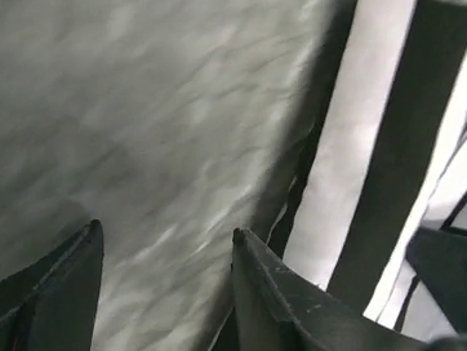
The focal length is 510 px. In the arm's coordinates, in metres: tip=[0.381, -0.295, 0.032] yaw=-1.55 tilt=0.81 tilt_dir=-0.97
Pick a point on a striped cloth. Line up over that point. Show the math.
Striped cloth: pixel (430, 106)
Where the gripper would land: (134, 215)
Offset right in the image ~ 0.093 m
Offset up in the image ~ 0.028 m
Image right, in the arm's axes = (cos(yaw), sin(yaw)) = (cos(-1.55), sin(-1.55)) = (0.021, -1.000)
Image up, in the arm's axes = (-sin(yaw), cos(yaw)) = (1.000, 0.021)
Move = offset right * image right + offset up * image up = 0.093 * (0.021, -1.000) + 0.028 * (1.000, 0.021) = (0.030, -0.092) m
Target = tip + move = (0.381, -0.295) + (0.030, -0.092) = (0.411, -0.387) m
Length of the move = sqrt(0.030**2 + (-0.092)**2) = 0.097 m
Already lined up (within 0.02 m)? 0.097 >= 0.02, so no
